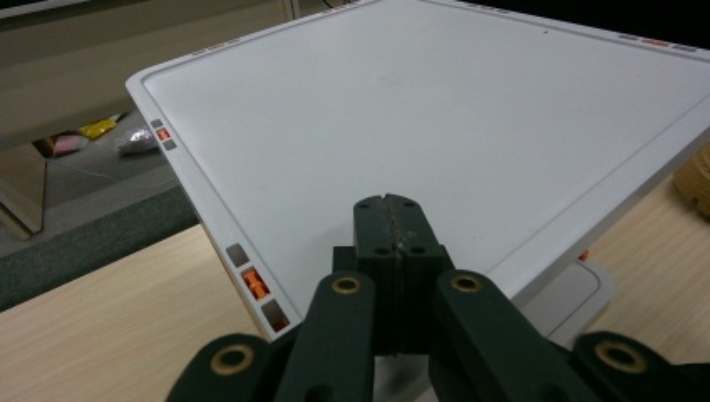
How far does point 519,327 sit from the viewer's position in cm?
5.9

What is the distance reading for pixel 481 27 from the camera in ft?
0.83

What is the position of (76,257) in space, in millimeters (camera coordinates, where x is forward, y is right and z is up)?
(1291, -991, -203)

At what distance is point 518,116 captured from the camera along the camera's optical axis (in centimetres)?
17.0

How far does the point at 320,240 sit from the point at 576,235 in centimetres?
7.0

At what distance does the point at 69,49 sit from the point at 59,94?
0.16 m

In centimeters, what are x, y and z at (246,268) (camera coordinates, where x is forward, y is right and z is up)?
(9.6, -2.8, -1.8)

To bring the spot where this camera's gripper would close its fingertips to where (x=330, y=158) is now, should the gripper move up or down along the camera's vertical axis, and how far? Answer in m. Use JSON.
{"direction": "up", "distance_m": 0.025}

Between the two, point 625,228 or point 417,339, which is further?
point 625,228

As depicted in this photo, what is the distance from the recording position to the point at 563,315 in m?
0.25

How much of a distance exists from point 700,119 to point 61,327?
43.9 centimetres

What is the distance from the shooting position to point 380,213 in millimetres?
95

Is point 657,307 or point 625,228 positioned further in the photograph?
point 625,228

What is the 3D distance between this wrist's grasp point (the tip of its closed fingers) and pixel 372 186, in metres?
0.03

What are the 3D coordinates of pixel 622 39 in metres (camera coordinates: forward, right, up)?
(0.216, 0.162, 0.097)

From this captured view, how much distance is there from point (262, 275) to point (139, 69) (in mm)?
1515

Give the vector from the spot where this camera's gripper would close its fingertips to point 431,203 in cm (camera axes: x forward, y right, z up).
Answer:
(0.8, 1.6, 0.6)

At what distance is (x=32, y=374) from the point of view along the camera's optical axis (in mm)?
276

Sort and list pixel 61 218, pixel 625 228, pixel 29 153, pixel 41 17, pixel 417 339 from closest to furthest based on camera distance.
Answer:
1. pixel 417 339
2. pixel 625 228
3. pixel 41 17
4. pixel 61 218
5. pixel 29 153

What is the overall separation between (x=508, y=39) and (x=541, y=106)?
84mm

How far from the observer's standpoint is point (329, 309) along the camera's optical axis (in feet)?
0.21

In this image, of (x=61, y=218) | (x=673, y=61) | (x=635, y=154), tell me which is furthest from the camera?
(x=61, y=218)

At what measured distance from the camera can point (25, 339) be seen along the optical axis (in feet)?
0.98

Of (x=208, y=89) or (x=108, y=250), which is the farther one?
(x=108, y=250)

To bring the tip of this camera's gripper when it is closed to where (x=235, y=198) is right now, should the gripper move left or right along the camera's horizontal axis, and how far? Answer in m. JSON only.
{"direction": "left", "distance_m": 0.055}

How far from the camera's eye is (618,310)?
0.852 ft

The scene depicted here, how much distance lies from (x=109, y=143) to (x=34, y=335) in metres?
1.96
